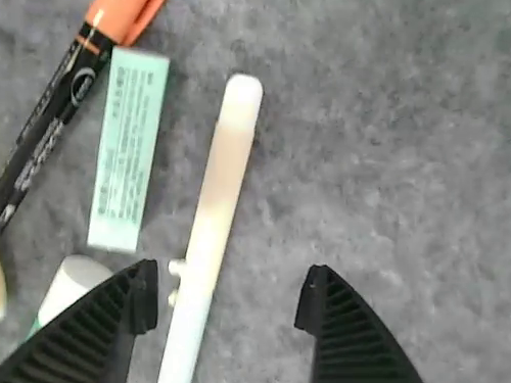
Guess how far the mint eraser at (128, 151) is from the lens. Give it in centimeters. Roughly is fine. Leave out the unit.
14
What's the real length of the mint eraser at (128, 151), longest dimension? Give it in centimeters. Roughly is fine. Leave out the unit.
6
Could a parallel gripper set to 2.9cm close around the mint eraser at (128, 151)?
Yes.
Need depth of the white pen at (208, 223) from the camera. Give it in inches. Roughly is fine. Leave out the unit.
6
